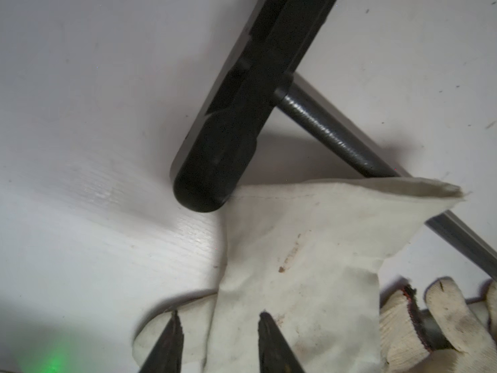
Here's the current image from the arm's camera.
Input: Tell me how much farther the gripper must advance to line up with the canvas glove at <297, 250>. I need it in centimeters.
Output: 4.3 cm from the fingertips.
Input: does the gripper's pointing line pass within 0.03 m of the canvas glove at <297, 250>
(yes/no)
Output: No.
